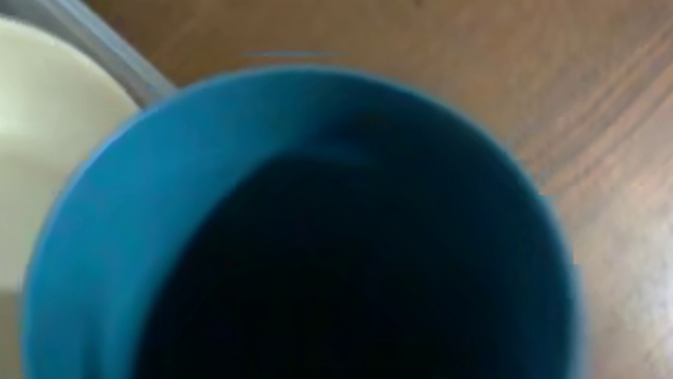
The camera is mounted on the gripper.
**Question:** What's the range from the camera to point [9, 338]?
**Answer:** 27.1 cm

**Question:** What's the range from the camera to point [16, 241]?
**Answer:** 27.8 cm

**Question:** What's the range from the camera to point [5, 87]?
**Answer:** 25.0 cm

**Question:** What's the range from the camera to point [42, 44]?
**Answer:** 22.4 cm

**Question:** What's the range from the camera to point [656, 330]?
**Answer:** 33.3 cm

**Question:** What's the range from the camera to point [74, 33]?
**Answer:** 22.9 cm

